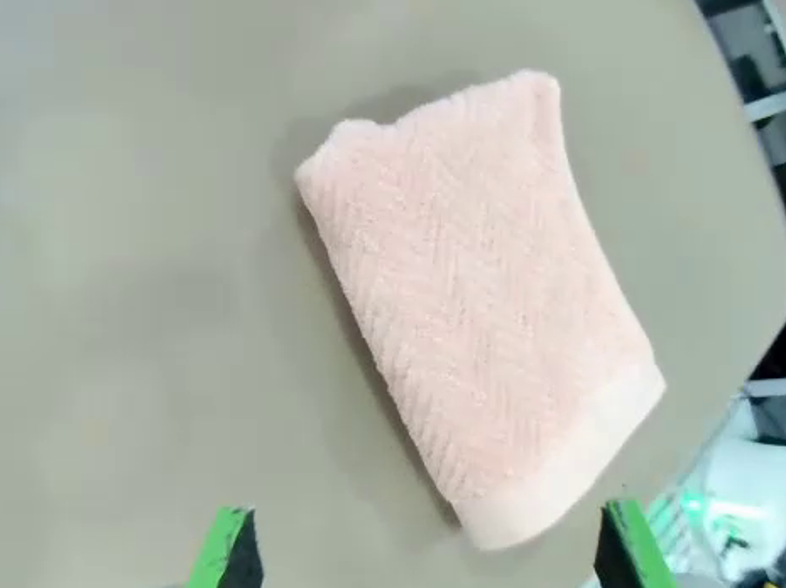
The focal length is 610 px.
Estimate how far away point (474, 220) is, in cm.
34.8
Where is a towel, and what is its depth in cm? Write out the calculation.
Location: (475, 296)
Endpoints: (417, 107), (564, 516)
Span in the image = sqrt((564 - 417)^2 + (516 - 107)^2) = 435 px
Physical span ≈ 25.7 cm
Depth = focal length * physical span / span in the image = 610 * 25.7 / 435 = 36.0 cm
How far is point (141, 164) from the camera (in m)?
0.296
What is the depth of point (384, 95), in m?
0.391
